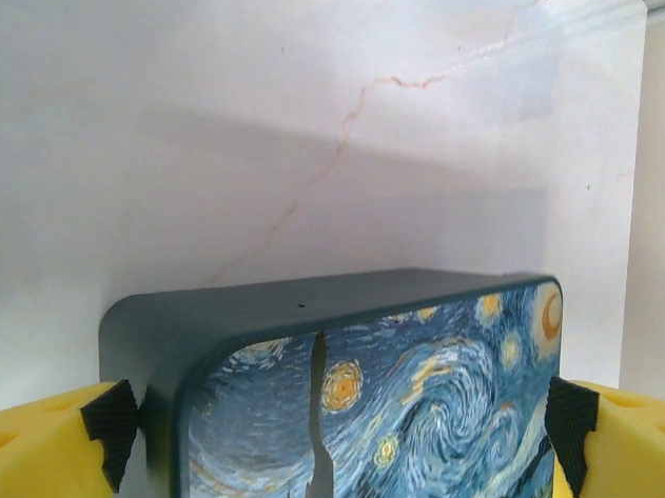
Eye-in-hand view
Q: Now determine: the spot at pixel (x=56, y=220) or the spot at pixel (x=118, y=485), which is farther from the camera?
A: spot at pixel (x=56, y=220)
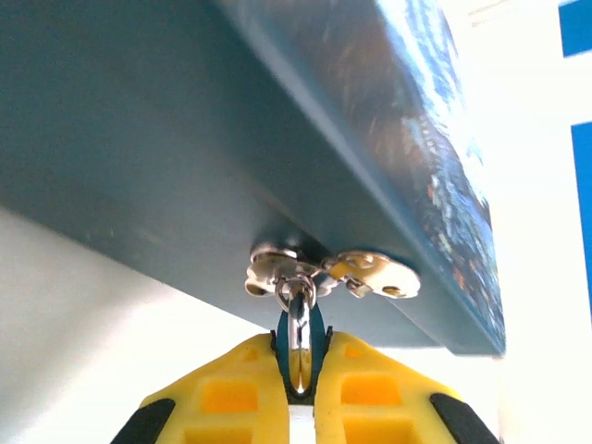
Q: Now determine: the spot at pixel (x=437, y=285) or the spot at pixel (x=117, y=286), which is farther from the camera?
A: spot at pixel (x=117, y=286)
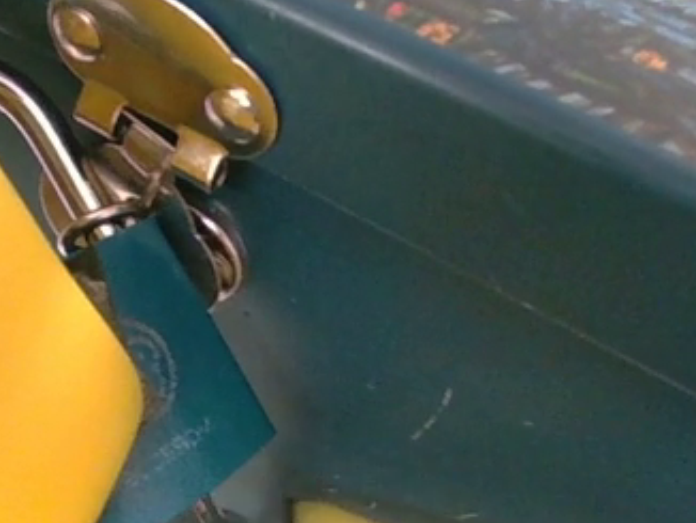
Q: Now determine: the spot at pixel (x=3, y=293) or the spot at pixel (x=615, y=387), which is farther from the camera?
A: spot at pixel (x=615, y=387)
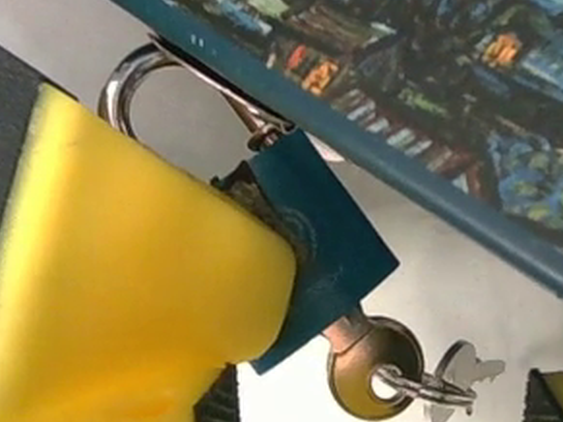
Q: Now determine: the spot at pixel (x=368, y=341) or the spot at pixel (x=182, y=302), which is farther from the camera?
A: spot at pixel (x=368, y=341)
